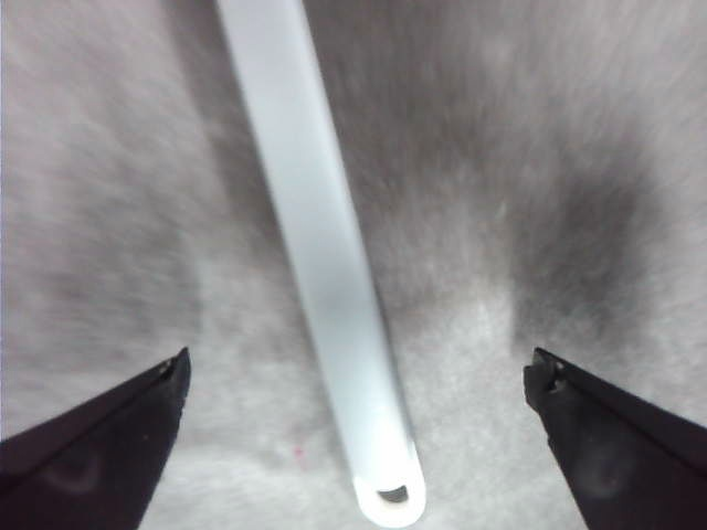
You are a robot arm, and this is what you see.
How far from the point at [255, 258] is the point at [602, 260] in inches?
Answer: 4.0 inches
I want to know how far the point at [165, 186] is from the camera. Use inches.
Answer: 5.7 inches
How far away does the grey handle near [320, 253] sit from the point where this was shot in inches?
Answer: 5.3 inches
